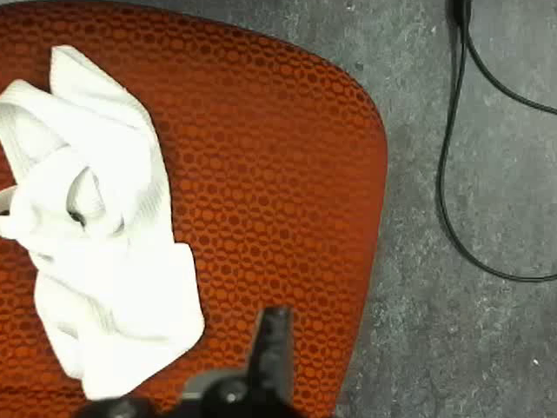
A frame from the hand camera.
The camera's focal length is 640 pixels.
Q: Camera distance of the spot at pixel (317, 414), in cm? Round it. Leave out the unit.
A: 76
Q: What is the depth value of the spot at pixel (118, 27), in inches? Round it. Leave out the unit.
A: 28
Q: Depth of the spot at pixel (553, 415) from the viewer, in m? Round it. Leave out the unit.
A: 1.31
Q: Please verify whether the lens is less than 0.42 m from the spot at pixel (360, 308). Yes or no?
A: No
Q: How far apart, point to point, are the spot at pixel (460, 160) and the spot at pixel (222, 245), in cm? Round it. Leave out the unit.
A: 64
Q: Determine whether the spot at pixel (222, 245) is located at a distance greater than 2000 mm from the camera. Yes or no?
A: No
